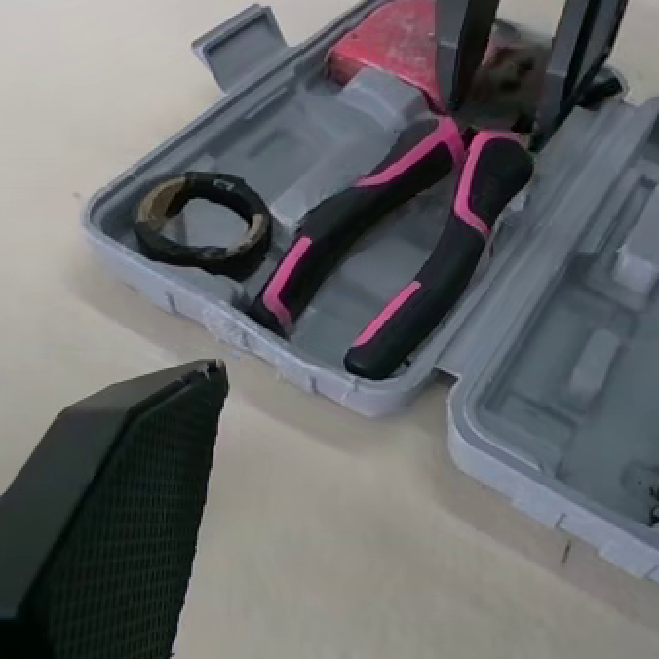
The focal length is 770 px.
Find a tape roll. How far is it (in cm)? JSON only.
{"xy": [156, 225], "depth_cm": 24.5}
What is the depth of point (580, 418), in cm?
22.2
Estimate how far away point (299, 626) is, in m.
0.18
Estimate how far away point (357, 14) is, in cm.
32.9
